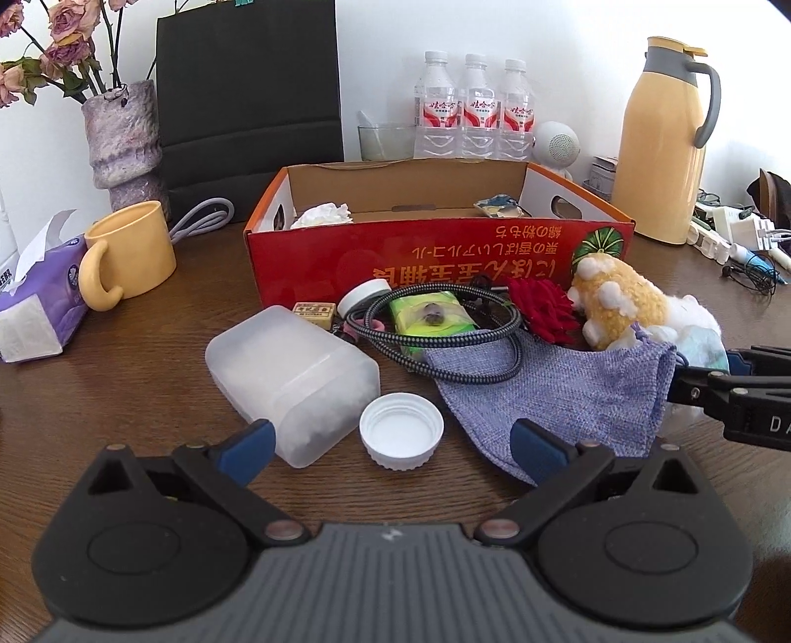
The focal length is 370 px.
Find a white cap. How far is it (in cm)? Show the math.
Location: (401, 431)
Edges: (363, 409), (435, 450)
Size in the image = sqrt((435 - 363)^2 + (450 - 409)^2) = 83 px
Real size ≈ 4.2 cm
Depth = focal length * real size / size in the image = 370 * 4.2 / 83 = 18.7 cm
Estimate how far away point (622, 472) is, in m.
0.08
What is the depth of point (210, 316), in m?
0.29
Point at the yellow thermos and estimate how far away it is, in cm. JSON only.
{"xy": [663, 139], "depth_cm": 35.6}
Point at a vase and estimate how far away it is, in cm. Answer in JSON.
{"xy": [124, 144], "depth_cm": 37.1}
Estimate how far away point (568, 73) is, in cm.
47.3
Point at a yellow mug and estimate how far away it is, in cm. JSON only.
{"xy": [131, 252], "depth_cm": 29.6}
